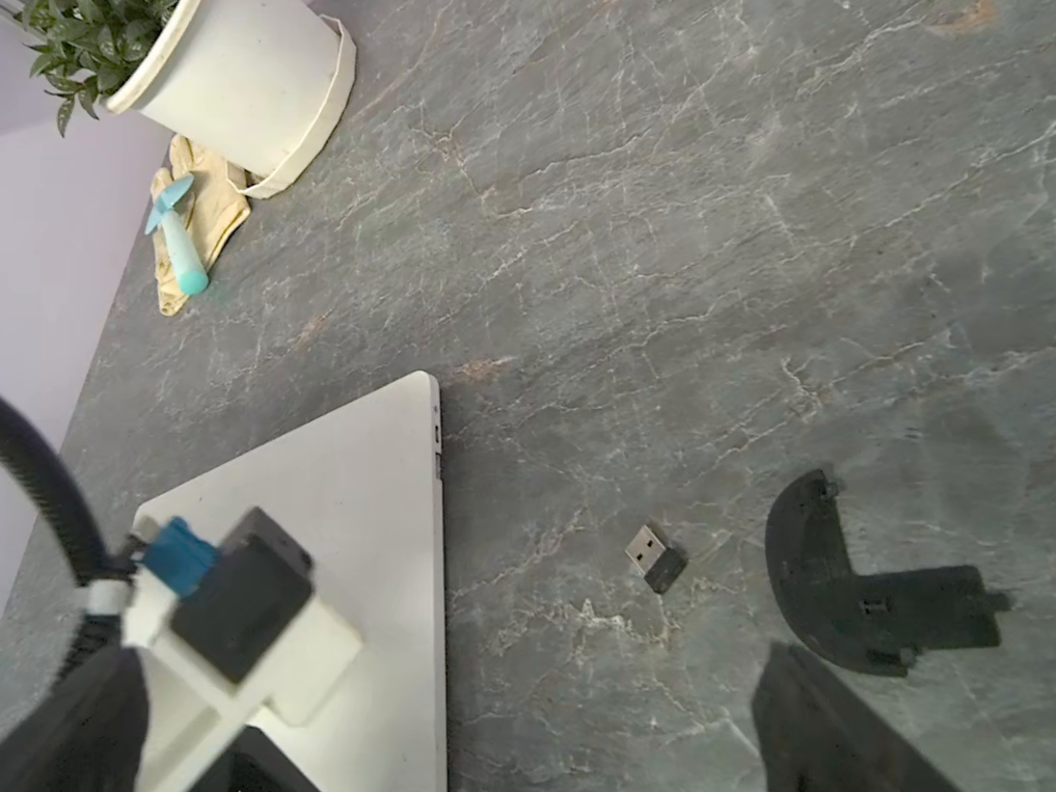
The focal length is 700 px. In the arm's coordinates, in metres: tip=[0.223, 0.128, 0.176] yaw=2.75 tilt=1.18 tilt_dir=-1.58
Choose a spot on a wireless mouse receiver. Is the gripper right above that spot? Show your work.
Wireless mouse receiver: pixel (659, 554)
Where the gripper would land: (841, 741)
Gap right in the picture ≈ -0.044 m
Gap up in the picture ≈ 0.053 m
Picture right, in the arm's axes = (cos(yaw), sin(yaw)) = (cos(2.75), sin(2.75)) = (-0.924, 0.382)
Picture up, in the arm's axes = (-sin(yaw), cos(yaw)) = (-0.382, -0.924)
Move = gap right × picture right + gap up × picture up = -0.044 × (-0.924, 0.382) + 0.053 × (-0.382, -0.924) = (0.020, -0.066) m
Target = tip + move = (0.223, 0.128) + (0.020, -0.066) = (0.243, 0.062) m
Length of the move = √(0.020² + (-0.066)²) = 0.069 m
Lined up (within 0.02 m)? 0.069 ≥ 0.02, so no
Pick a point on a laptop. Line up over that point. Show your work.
Laptop: pixel (370, 511)
Where the gripper would land: (841, 741)
Gap right in the picture ≈ -0.187 m
Gap up in the picture ≈ 0.093 m
Picture right, in the arm's axes = (cos(yaw), sin(yaw)) = (cos(2.75), sin(2.75)) = (-0.924, 0.382)
Picture up, in the arm's axes = (-sin(yaw), cos(yaw)) = (-0.382, -0.924)
Move = gap right × picture right + gap up × picture up = -0.187 × (-0.924, 0.382) + 0.093 × (-0.382, -0.924) = (0.137, -0.157) m
Target = tip + move = (0.223, 0.128) + (0.137, -0.157) = (0.360, -0.029) m
Length of the move = √(0.137² + (-0.157)²) = 0.208 m
Lined up already (within 0.02 m)? 0.208 ≥ 0.02, so no
